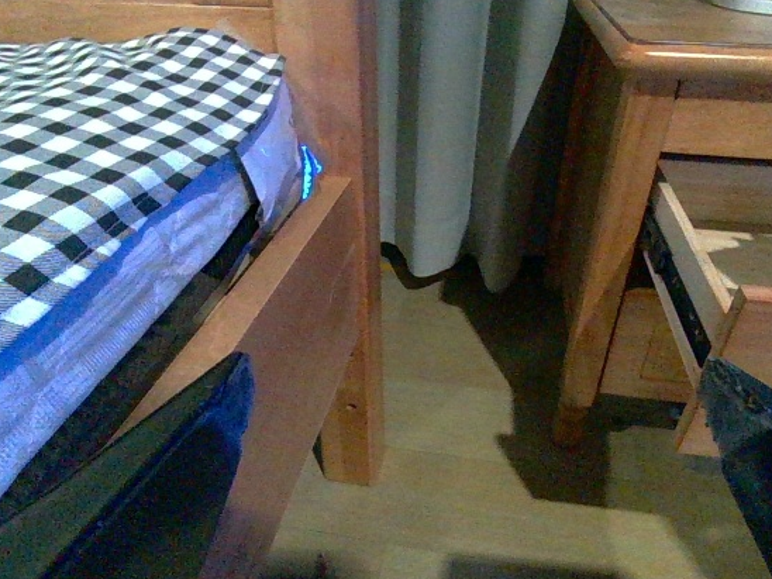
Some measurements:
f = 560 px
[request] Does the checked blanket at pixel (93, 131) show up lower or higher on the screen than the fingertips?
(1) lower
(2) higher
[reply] 2
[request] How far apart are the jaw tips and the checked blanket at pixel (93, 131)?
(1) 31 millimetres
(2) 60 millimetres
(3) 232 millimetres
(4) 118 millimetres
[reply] 3
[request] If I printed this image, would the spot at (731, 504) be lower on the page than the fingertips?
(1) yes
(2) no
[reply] 1
